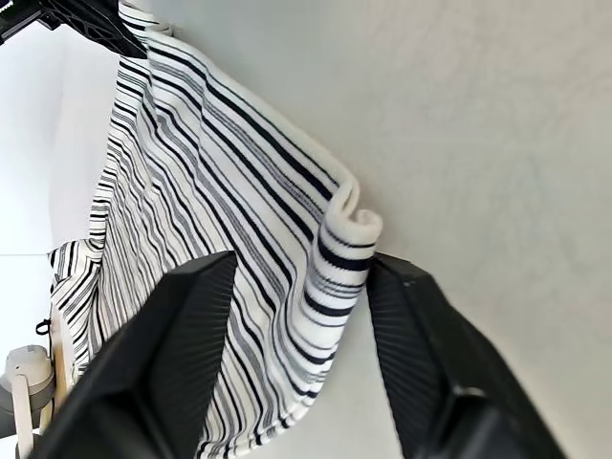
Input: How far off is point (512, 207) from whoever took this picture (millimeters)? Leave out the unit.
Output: 76
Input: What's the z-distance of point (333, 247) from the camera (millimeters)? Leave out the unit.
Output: 86
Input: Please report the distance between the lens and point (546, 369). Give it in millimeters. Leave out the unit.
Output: 74
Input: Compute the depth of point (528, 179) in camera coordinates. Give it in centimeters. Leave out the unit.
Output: 7.3
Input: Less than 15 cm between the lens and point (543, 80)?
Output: Yep
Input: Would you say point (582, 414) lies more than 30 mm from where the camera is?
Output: Yep
